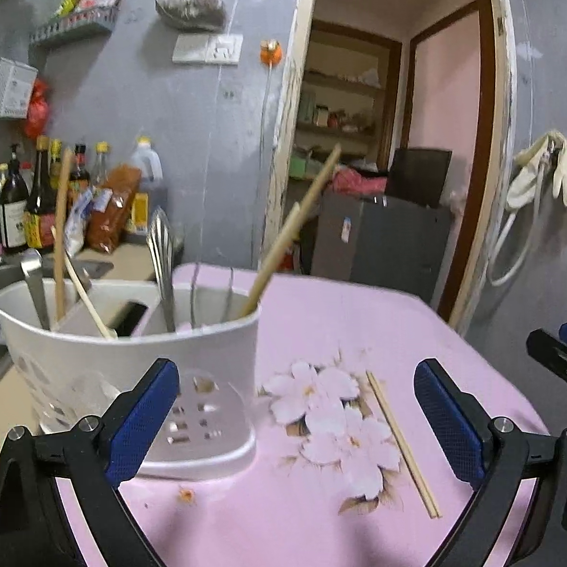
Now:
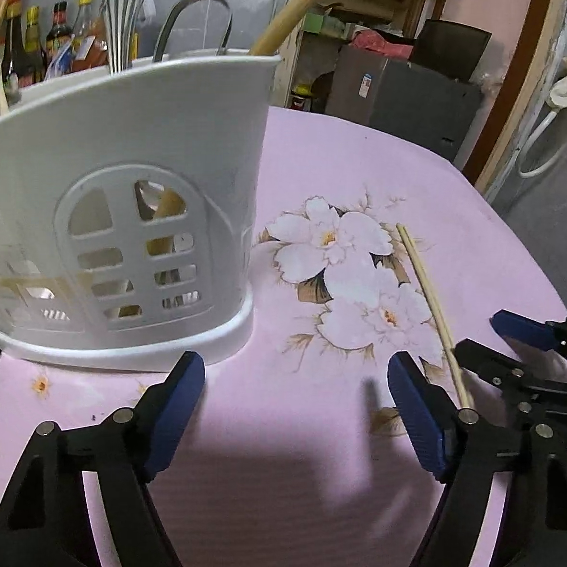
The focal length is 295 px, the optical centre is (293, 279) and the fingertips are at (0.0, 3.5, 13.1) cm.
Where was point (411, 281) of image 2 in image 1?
[374, 413]
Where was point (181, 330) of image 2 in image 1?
[210, 453]
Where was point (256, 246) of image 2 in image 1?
[256, 399]
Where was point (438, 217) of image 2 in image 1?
[400, 358]
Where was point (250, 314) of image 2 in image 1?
[254, 444]
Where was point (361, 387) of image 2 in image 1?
[332, 487]
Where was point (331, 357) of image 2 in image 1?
[311, 469]
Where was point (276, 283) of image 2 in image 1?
[271, 424]
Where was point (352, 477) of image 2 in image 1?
[328, 542]
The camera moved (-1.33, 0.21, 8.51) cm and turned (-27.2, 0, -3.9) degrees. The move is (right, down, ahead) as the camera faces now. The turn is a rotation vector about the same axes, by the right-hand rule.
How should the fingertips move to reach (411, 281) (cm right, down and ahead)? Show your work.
Same point in image 1: (374, 413)
Lens distortion: noticeable, but triangulation still works here
Without the rotation = (374, 413) rotated by (27.2, 0, 3.9) degrees = (363, 269)
Shift in x = 363 − 411 = -48 px
Pixels from centre = 363 − 293 = 70 px
Depth = (focal length × move right − pixels from centre × move ahead) ÷ shift = (295 × (-1.33) − 70 × 8.51) ÷ (-48) = (-392.35 − 595.7) ÷ (-48) = -988.05 ÷ (-48) = 20.6 cm
Right of the camera ≈ 8.7 cm
Down from the camera ≈ 0.2 cm
From the fingertips = (right, down, depth) − fingertips = (8.7, 0.2, 20.6) − (0.0, 3.5, 13.1) = (8.7, -3.3, 7.5) cm
Between the fingers? no
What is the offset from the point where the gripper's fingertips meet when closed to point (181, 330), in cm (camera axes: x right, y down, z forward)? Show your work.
Same point in image 1: (210, 453)
Lens distortion: too large to triangulate
Depth ≈ 11.5 cm
Right of the camera ≈ -4.6 cm
Down from the camera ≈ 2.1 cm
From the fingertips = (right, down, depth) − fingertips = (-4.6, 2.1, 11.5) − (0.0, 3.5, 13.1) = (-4.6, -1.4, -1.6) cm
Between the fingers? maybe
